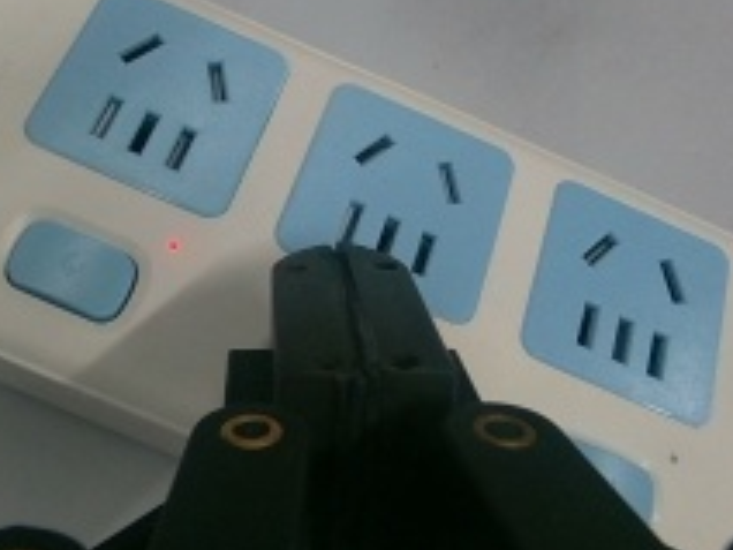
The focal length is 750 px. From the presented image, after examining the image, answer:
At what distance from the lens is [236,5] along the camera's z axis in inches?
6.46

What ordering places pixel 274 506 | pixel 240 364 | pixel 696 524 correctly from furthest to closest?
pixel 696 524 > pixel 240 364 > pixel 274 506

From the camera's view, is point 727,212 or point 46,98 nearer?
point 46,98

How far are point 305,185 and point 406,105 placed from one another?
0.025m

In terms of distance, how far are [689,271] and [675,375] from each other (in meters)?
0.019

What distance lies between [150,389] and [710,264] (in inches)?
3.86

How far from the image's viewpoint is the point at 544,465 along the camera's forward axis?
0.232 feet

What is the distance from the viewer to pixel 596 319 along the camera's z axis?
0.421 feet

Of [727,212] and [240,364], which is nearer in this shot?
[240,364]

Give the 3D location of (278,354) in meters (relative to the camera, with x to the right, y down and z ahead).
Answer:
(-0.010, 0.009, 0.081)

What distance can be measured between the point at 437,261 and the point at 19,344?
0.065 metres

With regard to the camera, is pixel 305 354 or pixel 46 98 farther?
pixel 46 98

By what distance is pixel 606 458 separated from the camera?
121 mm

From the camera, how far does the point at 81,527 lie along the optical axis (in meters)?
0.120

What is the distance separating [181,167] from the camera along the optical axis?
11.4 centimetres

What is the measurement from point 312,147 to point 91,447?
6.3 cm

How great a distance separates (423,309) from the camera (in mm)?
89

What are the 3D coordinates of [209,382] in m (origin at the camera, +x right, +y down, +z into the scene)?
(-0.023, 0.015, 0.106)

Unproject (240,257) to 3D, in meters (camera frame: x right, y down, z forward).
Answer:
(-0.019, -0.003, 0.113)

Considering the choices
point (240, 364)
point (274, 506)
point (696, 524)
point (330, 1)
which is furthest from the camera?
point (330, 1)

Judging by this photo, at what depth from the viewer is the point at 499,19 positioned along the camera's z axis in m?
0.185

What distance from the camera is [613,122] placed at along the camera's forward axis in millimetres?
185

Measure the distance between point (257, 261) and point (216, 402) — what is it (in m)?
0.023
